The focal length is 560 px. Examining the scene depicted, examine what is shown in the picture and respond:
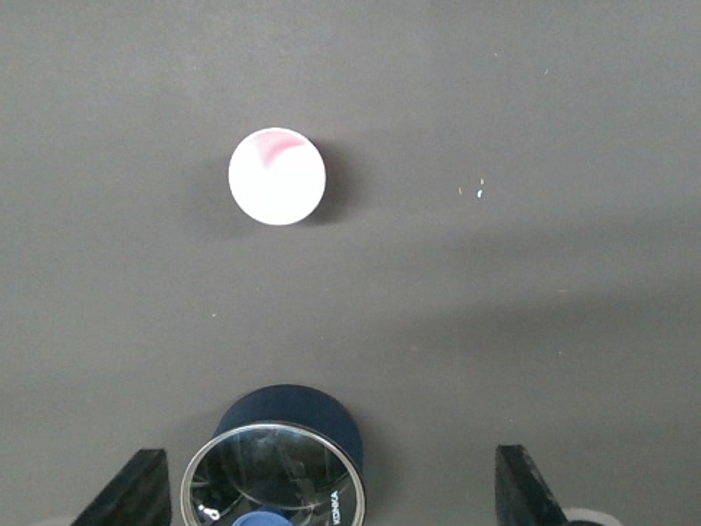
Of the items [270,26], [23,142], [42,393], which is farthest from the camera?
[42,393]

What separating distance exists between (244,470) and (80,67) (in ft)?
1.350

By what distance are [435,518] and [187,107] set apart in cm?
49.5

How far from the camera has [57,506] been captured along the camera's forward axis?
2.059 ft

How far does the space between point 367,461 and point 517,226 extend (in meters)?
0.292

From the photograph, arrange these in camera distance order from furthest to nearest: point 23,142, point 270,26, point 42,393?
1. point 42,393
2. point 23,142
3. point 270,26

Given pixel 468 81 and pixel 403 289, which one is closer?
pixel 468 81

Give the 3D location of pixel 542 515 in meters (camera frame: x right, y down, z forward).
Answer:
(0.040, 0.053, 0.115)

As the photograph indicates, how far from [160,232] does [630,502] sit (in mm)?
570

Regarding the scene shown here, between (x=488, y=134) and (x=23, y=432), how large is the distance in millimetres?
569

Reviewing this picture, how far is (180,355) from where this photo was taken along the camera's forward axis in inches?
22.62

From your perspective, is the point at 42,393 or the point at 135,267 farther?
the point at 42,393

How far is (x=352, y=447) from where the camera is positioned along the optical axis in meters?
0.549

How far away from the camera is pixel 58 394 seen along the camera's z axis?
0.592 meters

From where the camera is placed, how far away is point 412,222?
529 mm

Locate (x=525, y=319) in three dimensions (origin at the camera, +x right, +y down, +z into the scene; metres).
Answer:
(0.172, 0.056, 0.548)

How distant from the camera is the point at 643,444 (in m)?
0.576

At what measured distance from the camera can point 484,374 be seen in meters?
0.565

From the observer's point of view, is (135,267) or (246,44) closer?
(246,44)

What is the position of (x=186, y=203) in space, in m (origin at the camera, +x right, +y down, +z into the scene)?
(-0.155, -0.056, 0.535)

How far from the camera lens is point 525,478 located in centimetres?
12.8

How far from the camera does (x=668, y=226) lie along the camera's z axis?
20.37 inches

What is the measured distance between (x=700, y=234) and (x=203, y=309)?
1.589 ft
